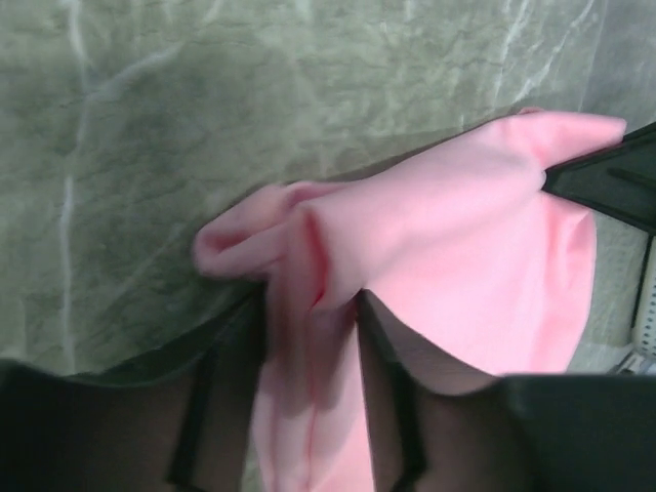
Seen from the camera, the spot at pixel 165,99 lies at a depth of 0.117 m.
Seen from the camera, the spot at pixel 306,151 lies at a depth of 0.151 m.
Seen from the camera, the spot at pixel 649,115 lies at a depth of 0.370 m.
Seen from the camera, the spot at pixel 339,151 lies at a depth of 0.160 m.
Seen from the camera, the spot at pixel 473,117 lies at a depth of 0.207 m.
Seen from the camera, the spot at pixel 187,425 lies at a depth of 0.066 m.
